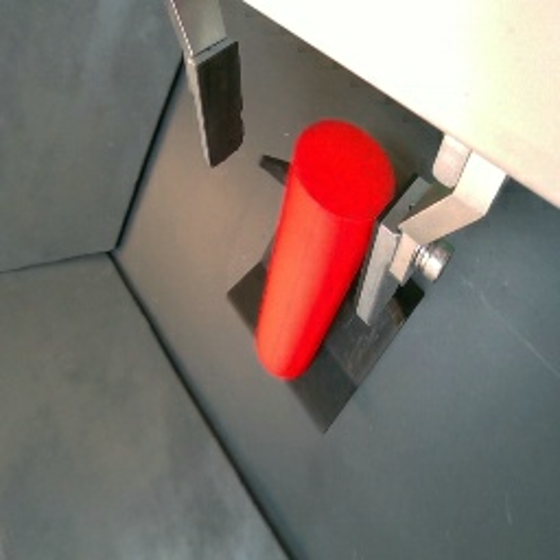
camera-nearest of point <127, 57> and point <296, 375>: Point <296, 375>
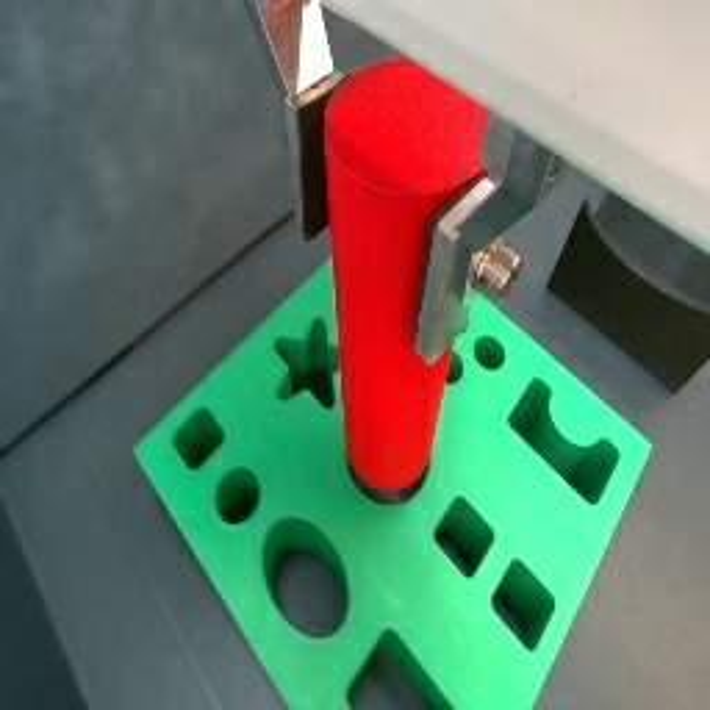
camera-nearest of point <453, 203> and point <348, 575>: Point <453, 203>
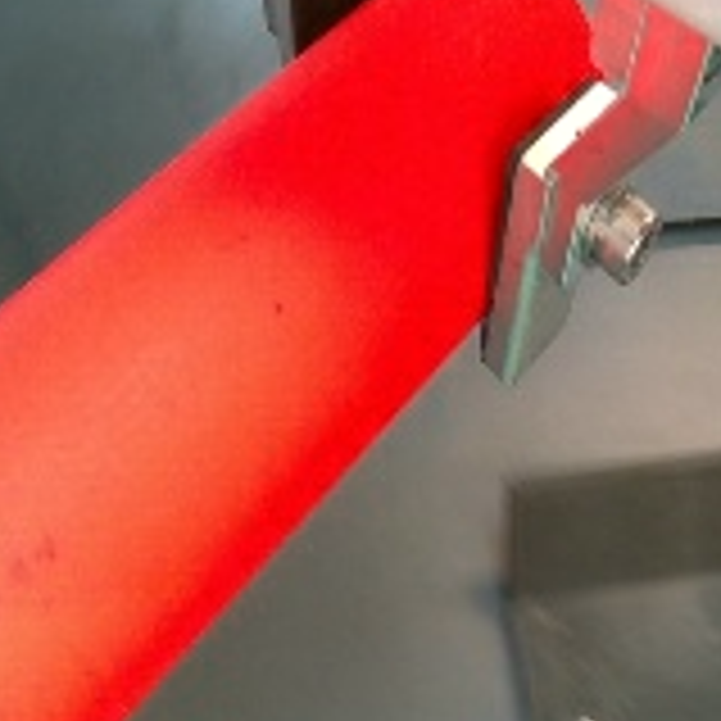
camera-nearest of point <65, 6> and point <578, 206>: Point <578, 206>
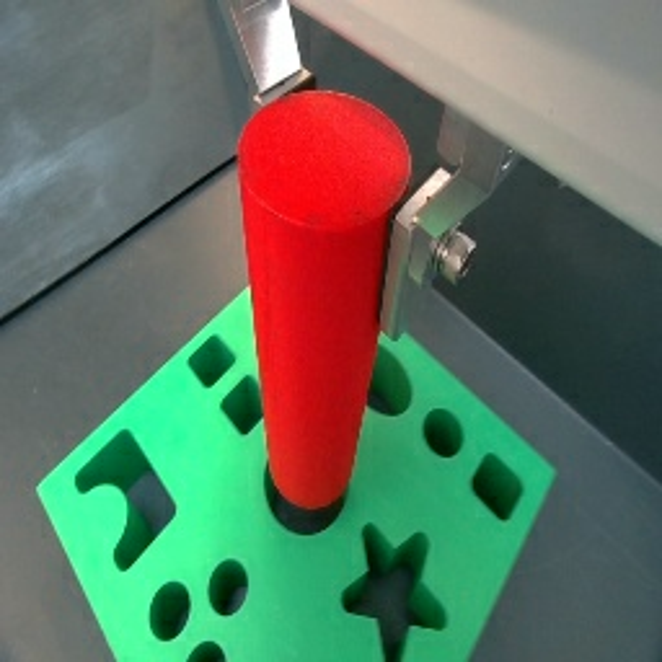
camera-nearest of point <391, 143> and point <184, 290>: Point <391, 143>
